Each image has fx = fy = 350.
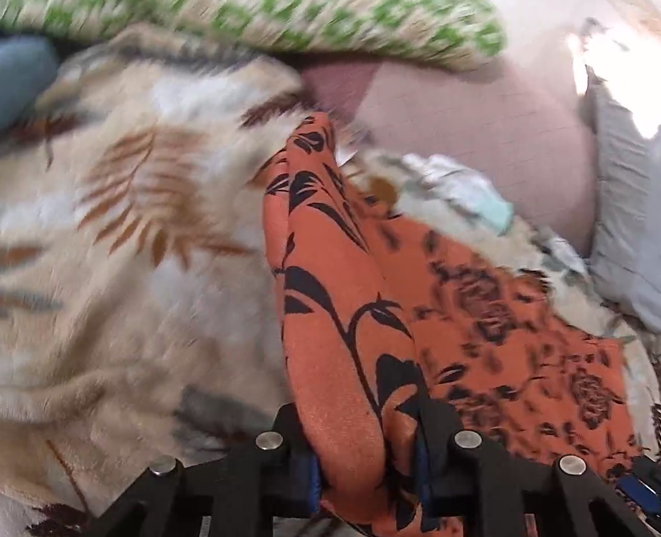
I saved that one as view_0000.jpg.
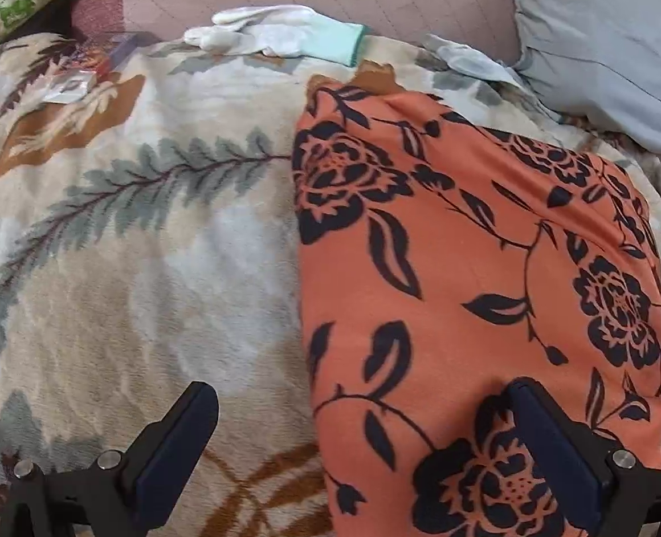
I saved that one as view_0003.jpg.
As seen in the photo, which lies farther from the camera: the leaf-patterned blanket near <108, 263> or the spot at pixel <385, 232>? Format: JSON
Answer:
{"result": "leaf-patterned blanket near <108, 263>"}
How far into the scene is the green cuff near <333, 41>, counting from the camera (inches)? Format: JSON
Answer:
{"result_in": 11.3}
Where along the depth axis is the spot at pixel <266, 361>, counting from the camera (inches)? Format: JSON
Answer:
{"result_in": 6.2}
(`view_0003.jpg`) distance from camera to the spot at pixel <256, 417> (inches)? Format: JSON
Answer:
{"result_in": 5.7}
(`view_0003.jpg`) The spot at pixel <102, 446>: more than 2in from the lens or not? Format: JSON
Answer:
{"result": true}
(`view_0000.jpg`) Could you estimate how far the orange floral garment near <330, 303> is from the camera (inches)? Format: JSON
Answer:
{"result_in": 3.7}
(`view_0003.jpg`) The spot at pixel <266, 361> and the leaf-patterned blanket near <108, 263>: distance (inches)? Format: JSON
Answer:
{"result_in": 4.1}
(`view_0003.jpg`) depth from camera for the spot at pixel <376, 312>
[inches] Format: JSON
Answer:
{"result_in": 4.9}
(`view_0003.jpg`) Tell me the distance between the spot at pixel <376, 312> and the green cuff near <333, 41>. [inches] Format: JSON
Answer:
{"result_in": 11.3}
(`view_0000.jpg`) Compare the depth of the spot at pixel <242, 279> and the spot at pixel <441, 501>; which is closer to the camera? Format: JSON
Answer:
{"result": "spot at pixel <441, 501>"}
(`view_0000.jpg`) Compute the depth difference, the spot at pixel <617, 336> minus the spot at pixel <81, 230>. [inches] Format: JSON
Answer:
{"result_in": 9.2}
